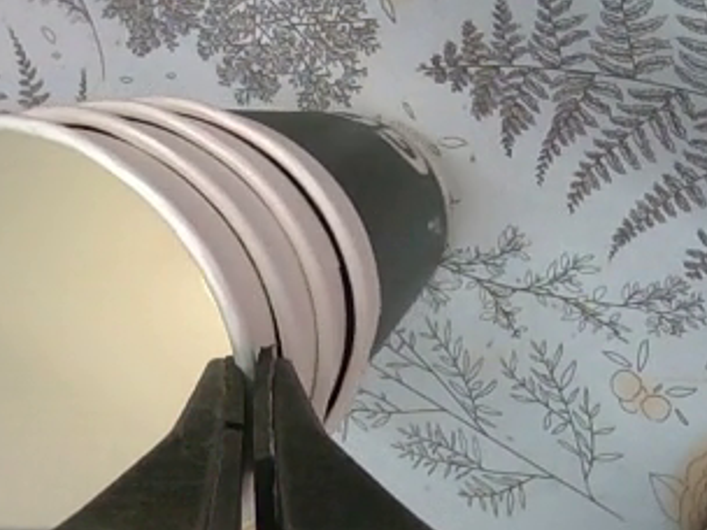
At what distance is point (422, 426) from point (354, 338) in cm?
14.7

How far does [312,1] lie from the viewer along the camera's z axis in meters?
0.308

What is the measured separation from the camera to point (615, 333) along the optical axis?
0.284 metres

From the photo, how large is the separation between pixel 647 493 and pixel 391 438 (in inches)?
3.31

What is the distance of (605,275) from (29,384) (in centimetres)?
17.3

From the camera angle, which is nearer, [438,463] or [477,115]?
[477,115]

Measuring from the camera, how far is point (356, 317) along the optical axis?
0.178 meters

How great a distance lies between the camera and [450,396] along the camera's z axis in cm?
31.1

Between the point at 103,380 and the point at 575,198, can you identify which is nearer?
the point at 103,380

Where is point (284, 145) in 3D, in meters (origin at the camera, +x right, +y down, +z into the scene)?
(-0.014, -0.024, 0.184)

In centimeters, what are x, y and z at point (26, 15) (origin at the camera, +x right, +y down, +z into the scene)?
(-13.4, -10.3, 36.3)

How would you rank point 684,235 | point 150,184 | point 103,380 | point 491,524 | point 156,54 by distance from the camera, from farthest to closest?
point 156,54 > point 491,524 > point 684,235 > point 103,380 > point 150,184

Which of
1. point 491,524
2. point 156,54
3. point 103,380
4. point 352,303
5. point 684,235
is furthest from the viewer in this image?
point 156,54

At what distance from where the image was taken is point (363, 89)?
0.306 meters

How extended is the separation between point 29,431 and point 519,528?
180 mm

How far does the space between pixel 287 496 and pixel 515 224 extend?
0.214 meters

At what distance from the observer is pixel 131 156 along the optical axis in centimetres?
14.9

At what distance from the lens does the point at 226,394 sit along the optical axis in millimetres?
123

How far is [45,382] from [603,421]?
17.5 centimetres

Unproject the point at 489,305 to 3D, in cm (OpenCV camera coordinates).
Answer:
(4.3, 1.3, 30.0)

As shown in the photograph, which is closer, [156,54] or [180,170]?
[180,170]

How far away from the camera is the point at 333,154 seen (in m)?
0.235

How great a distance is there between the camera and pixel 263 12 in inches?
12.48
